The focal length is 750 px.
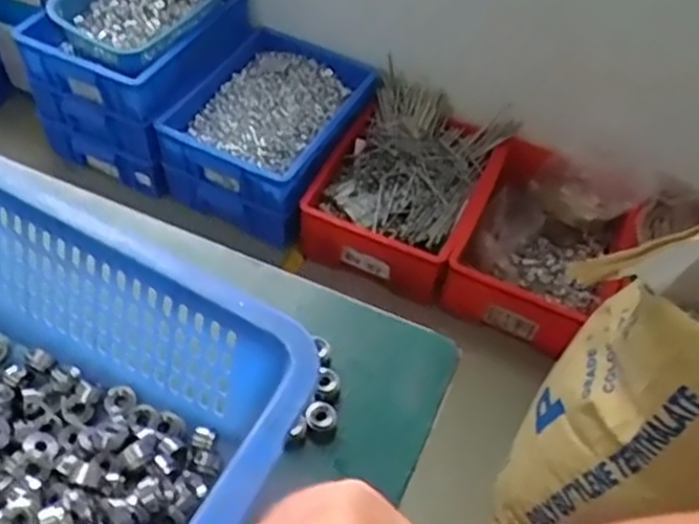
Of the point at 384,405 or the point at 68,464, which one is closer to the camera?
the point at 68,464

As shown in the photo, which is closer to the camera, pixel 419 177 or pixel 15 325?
pixel 15 325

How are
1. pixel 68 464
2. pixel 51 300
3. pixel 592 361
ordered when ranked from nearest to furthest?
1. pixel 68 464
2. pixel 51 300
3. pixel 592 361

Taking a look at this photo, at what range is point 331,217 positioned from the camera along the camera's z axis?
1.49 metres

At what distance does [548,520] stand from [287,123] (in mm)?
979

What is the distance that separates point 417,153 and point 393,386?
117.3 centimetres

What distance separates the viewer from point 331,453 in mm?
482

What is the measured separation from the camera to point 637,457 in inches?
36.46

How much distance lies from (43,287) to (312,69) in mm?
1453

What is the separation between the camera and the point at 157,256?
16.66 inches

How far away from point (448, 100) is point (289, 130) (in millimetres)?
441

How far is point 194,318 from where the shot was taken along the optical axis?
0.43 m

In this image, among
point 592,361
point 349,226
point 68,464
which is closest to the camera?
point 68,464

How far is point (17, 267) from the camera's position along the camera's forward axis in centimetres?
47.4

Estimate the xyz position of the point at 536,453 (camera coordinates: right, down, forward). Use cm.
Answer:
(27.8, 28.5, 111.2)

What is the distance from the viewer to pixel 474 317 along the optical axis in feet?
4.97

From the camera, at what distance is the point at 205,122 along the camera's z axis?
1643 mm

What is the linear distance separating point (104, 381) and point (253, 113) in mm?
1239

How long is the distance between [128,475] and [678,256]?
639 millimetres

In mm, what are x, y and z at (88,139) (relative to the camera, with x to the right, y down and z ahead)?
(-587, -274, 1677)

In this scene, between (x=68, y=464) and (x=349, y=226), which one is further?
(x=349, y=226)

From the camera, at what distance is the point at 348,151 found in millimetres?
1682

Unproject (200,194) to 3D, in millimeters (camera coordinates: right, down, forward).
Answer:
(-330, -150, 1653)
